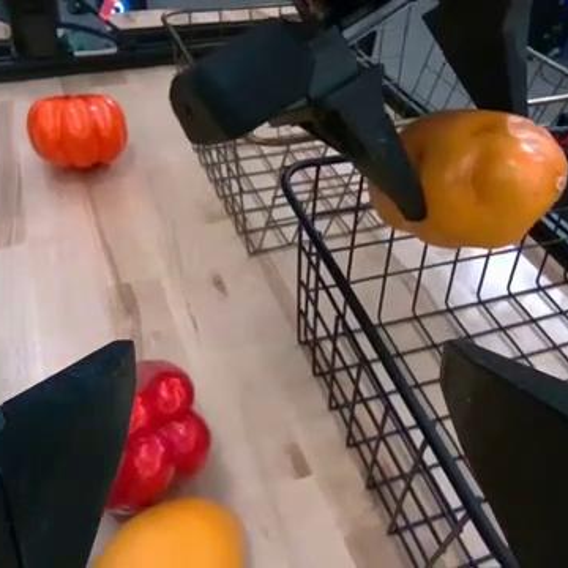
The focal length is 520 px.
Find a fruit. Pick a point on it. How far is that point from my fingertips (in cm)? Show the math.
Where the fingertips would meet: at (303, 368), depth: about 10.9 cm
Fruit: at (480, 179), depth: about 20.3 cm
Forward = object depth - fingertip depth = 20.3 - 10.9 = 9.4 cm
Right of the fingertips: about 7.9 cm
Down from the fingertips: about -5.9 cm
Total distance = sqrt(forward^2 + right^2 + down^2) = sqrt(9.4^2 + 7.9^2 + (-5.9)^2) = 13.6 cm
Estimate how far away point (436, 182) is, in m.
0.213
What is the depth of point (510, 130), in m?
0.204
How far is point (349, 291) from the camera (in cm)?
21.4
